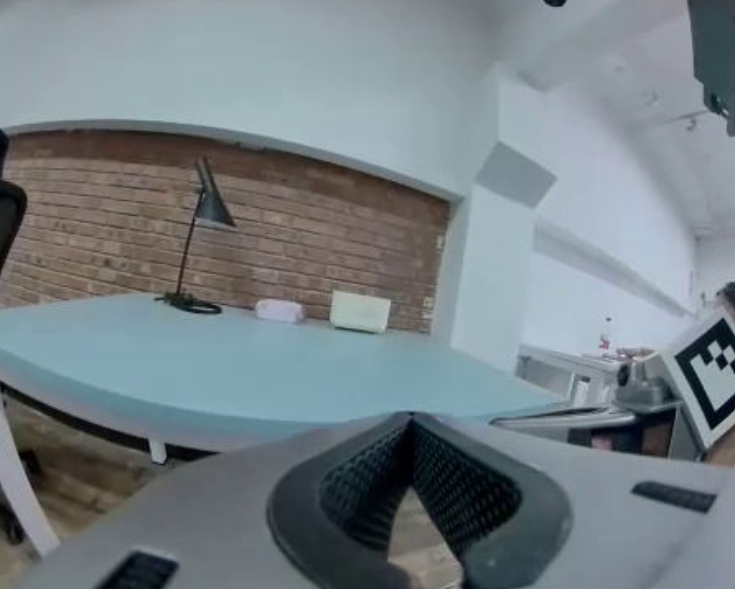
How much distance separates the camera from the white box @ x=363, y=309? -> Roughly 86.1 cm from the viewpoint.
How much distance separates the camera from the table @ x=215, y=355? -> Roughly 40.4 cm from the viewpoint.
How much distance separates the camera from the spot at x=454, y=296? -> Roughly 101.1 cm from the viewpoint.
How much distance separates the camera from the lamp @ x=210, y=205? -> Roughly 73.2 cm from the viewpoint.
